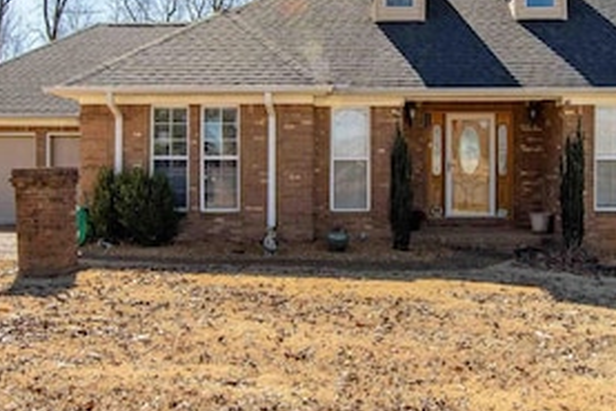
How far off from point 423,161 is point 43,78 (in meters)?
10.1

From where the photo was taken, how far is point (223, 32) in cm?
1351

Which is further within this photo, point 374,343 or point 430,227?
point 430,227

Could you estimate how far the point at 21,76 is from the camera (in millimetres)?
17867

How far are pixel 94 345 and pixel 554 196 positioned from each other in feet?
29.5

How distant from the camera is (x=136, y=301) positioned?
26.3 ft

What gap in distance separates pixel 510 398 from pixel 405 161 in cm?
727

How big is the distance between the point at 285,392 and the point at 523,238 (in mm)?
8403

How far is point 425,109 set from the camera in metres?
13.4

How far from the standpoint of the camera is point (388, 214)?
12118 millimetres

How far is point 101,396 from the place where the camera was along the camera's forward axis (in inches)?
186

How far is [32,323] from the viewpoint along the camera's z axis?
22.5ft

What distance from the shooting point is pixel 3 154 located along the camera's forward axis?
1732 centimetres

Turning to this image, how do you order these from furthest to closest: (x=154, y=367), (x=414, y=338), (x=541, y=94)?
(x=541, y=94), (x=414, y=338), (x=154, y=367)

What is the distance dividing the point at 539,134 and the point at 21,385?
35.7 ft

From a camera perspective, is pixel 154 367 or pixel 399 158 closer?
pixel 154 367

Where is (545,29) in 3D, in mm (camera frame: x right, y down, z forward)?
(4807, -3547, 13197)

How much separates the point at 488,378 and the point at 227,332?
8.43ft

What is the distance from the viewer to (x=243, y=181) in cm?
1227

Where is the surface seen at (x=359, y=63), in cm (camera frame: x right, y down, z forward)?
(98, -268, 1261)

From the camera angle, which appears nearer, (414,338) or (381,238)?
(414,338)

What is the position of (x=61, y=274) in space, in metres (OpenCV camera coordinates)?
(-3.24, 0.89, 9.50)

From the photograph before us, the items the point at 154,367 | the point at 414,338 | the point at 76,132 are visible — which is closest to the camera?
the point at 154,367
